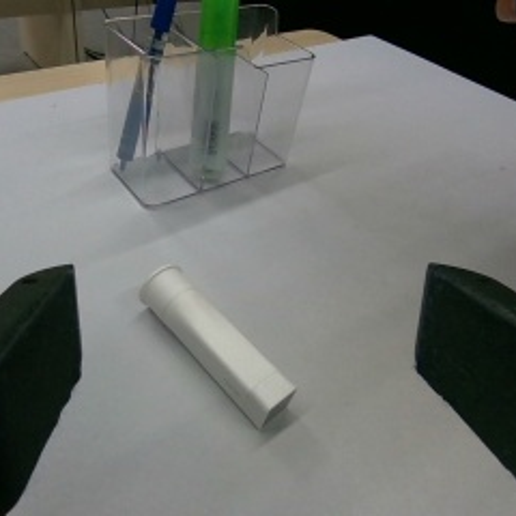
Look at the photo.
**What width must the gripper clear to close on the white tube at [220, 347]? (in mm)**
23 mm

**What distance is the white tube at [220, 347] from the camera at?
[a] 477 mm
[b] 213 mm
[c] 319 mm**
[b]

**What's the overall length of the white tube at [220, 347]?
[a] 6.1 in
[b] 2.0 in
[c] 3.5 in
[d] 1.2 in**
[c]

